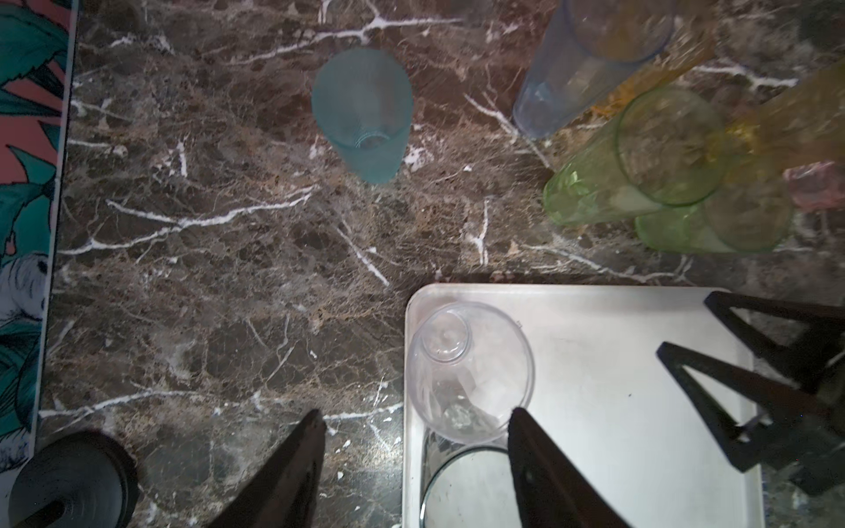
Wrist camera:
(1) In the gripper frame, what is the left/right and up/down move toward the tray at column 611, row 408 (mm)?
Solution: right: 217, down: 199
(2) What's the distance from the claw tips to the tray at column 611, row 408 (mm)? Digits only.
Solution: 334
